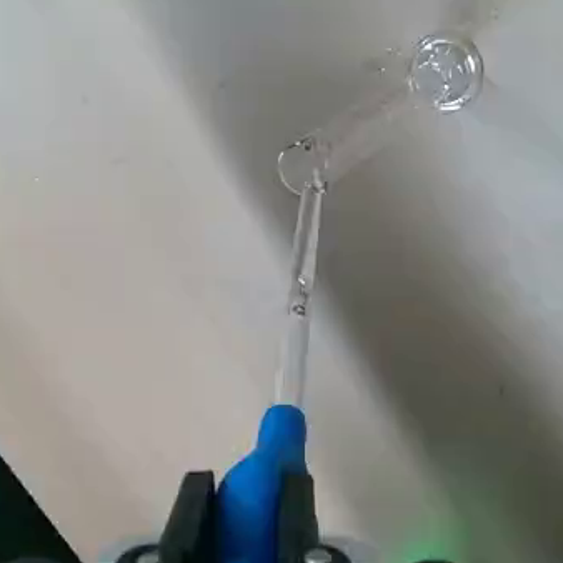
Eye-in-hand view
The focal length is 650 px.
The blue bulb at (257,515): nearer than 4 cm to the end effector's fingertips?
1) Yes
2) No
1) Yes
